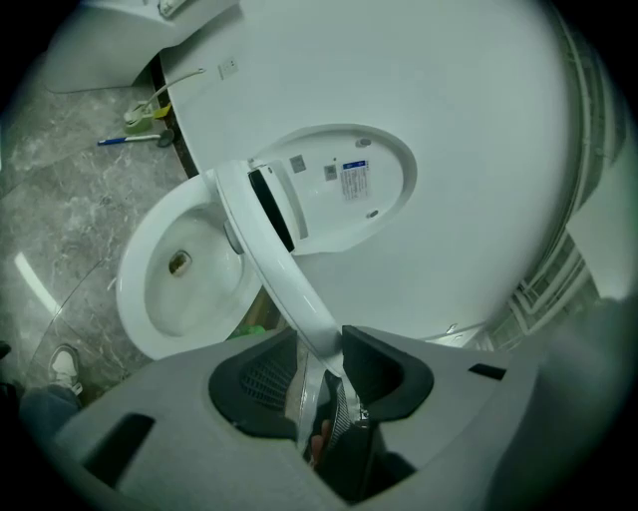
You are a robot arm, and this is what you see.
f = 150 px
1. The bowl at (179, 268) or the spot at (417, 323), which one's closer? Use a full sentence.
Between the spot at (417, 323) and the bowl at (179, 268), the one closer to the camera is the bowl at (179, 268).
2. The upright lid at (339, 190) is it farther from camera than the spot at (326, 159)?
yes
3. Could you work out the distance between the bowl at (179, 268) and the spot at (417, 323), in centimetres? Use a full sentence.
The straight-line distance between the bowl at (179, 268) and the spot at (417, 323) is 176.2 cm.
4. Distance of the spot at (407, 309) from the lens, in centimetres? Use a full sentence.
From the lens, the spot at (407, 309) is about 106.9 cm away.
